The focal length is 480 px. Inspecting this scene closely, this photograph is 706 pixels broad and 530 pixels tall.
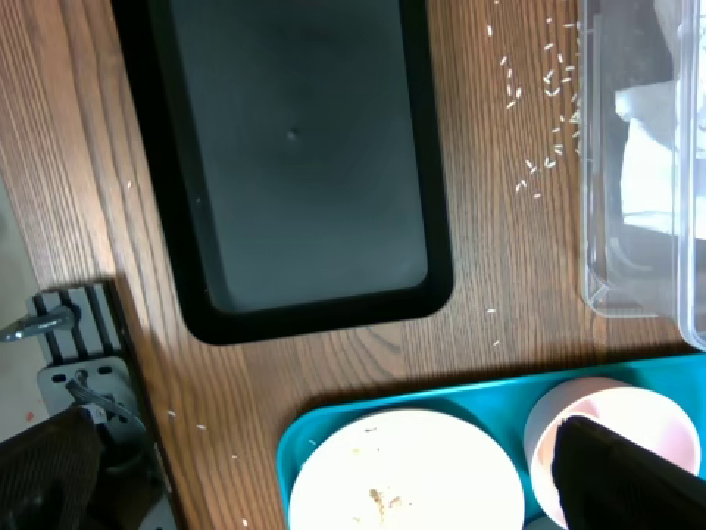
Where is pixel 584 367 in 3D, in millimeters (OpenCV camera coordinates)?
(181, 80, 381)

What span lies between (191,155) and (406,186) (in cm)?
15.6

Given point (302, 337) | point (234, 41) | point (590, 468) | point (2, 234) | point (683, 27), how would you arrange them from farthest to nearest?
point (2, 234)
point (302, 337)
point (234, 41)
point (683, 27)
point (590, 468)

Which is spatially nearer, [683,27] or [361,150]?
[683,27]

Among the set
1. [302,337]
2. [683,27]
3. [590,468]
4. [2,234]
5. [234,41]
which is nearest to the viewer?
[590,468]

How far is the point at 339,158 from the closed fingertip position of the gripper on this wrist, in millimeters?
272

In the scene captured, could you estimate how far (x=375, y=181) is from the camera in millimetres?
348

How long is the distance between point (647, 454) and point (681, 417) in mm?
332

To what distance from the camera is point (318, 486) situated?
0.377 metres

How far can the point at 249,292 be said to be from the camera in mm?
361

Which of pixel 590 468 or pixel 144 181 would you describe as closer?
pixel 590 468

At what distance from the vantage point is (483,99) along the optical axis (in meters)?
0.340

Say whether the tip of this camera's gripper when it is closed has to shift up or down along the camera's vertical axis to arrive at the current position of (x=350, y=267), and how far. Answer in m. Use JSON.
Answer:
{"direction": "up", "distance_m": 0.032}

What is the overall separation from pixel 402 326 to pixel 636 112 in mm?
213

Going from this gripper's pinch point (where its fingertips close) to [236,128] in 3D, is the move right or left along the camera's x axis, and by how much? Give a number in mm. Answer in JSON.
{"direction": "left", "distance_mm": 77}

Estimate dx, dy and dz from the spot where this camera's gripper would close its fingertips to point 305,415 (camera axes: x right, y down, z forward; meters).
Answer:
(-0.032, 0.084, 0.279)

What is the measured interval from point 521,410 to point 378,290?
0.496ft

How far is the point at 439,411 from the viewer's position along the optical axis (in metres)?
0.385

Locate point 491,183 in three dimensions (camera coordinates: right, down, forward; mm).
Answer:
(100, -59, 353)

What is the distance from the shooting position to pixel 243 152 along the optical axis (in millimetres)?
339

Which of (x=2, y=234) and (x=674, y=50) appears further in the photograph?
(x=2, y=234)

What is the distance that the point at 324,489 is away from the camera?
379 millimetres

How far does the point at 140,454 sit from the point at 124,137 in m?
0.234

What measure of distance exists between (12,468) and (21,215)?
1.127 feet

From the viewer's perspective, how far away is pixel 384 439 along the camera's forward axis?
38.1cm

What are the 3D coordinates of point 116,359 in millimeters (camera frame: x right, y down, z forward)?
(-172, 69, 338)

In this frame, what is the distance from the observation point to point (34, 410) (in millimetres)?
1305
